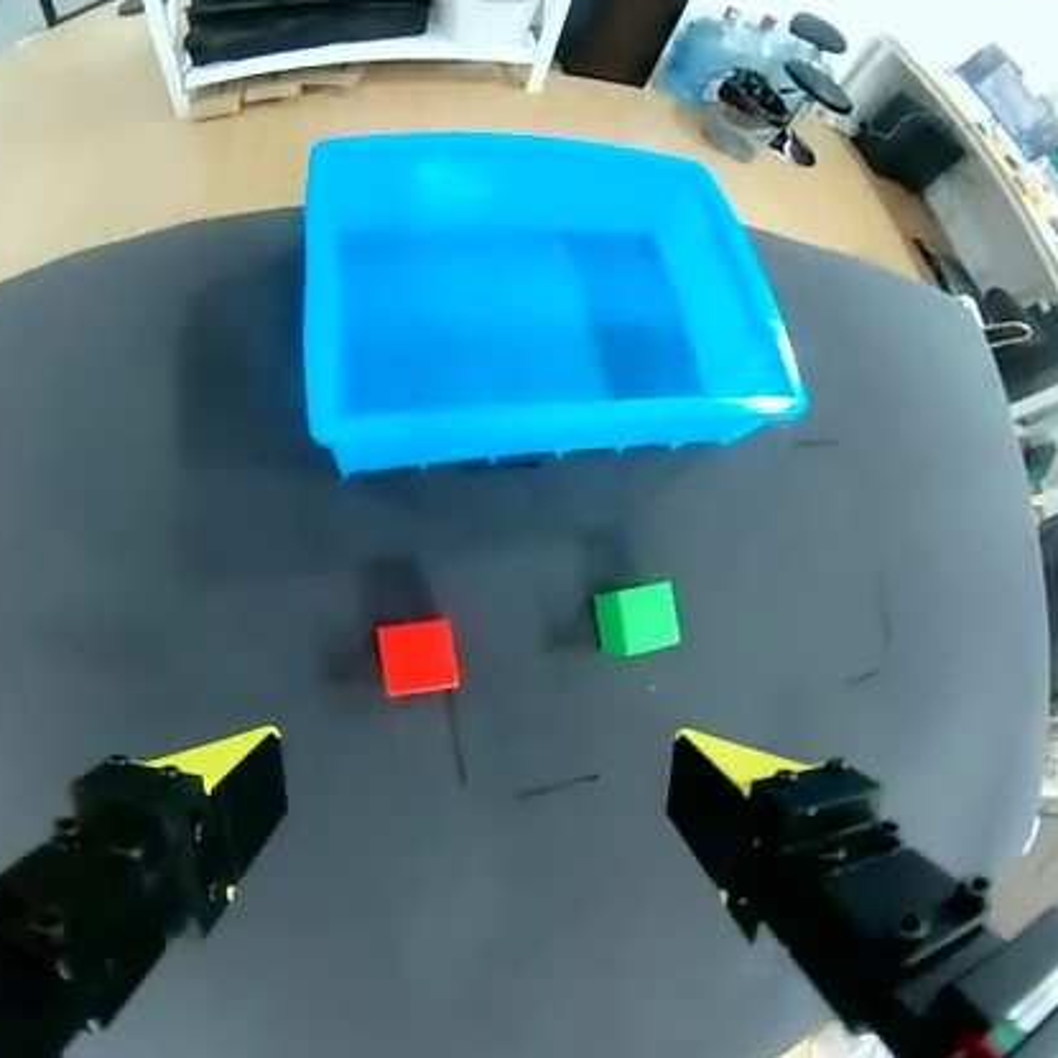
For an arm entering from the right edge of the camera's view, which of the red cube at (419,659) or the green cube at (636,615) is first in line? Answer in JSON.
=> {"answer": "the green cube"}
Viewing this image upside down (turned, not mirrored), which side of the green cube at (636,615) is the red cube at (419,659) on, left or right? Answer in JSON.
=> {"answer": "right"}
